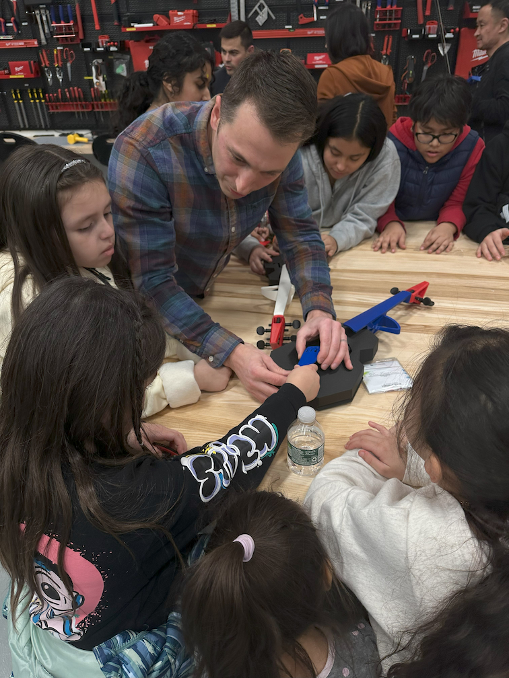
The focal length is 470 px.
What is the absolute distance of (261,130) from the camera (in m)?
1.00

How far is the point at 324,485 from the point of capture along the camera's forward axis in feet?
2.82

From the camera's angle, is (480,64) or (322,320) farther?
(480,64)

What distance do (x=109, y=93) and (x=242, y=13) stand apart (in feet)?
3.93

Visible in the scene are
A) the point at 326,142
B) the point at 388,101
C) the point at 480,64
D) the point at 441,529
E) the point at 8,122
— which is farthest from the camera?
the point at 8,122

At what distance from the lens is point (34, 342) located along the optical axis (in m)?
0.69

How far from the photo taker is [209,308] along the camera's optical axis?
4.87ft

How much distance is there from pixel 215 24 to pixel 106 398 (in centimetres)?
377

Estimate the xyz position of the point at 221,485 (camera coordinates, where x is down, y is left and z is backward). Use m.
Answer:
(0.26, 0.06, -0.83)

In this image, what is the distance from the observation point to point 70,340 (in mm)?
688

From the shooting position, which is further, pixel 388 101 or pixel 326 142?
pixel 388 101

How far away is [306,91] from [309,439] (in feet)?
2.43

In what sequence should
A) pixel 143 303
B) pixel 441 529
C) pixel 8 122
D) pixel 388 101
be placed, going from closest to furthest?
1. pixel 441 529
2. pixel 143 303
3. pixel 388 101
4. pixel 8 122

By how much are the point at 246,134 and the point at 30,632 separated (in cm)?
105

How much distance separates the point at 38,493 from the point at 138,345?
0.83 feet

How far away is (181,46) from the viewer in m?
2.17

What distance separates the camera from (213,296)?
1551 mm

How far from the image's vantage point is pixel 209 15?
3.59 meters

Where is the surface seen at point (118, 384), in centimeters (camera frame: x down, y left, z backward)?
(7, 20, -72)

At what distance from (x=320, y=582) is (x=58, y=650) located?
1.52 feet

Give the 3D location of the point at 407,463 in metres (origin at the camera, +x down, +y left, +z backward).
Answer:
(0.24, -0.29, -0.91)

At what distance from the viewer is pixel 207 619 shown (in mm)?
645
